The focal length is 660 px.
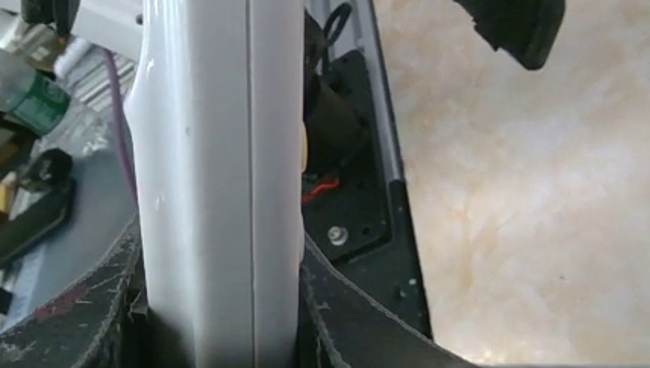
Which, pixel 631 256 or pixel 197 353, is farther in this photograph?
pixel 631 256

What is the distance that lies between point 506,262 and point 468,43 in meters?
0.185

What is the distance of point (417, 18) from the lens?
55.3 centimetres

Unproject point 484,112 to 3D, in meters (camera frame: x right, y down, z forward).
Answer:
(0.106, -0.049, 0.456)

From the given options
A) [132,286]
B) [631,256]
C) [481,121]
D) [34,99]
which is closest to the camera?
[132,286]

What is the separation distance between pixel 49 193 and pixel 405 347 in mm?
809

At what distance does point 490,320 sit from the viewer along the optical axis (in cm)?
37.9

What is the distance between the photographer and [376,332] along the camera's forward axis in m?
0.085

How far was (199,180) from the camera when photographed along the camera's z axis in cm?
7.8

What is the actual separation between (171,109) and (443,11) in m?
0.491

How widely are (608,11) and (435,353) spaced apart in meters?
0.414

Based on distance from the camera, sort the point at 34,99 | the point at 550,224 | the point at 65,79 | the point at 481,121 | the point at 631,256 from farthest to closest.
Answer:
the point at 65,79
the point at 34,99
the point at 481,121
the point at 550,224
the point at 631,256

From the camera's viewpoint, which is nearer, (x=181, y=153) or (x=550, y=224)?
(x=181, y=153)

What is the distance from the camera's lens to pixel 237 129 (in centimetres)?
7.7

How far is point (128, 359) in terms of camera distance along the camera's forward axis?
0.083m

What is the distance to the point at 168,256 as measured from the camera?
0.084 m

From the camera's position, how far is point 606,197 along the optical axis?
373mm

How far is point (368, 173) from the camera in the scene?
1.579 ft

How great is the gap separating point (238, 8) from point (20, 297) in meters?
0.752

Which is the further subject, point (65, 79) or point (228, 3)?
point (65, 79)

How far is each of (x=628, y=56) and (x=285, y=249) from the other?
0.383m

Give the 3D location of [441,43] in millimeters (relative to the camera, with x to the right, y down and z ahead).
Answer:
(89, -110, 517)

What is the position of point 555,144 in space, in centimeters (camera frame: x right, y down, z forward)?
(13.6, -2.4, 41.0)
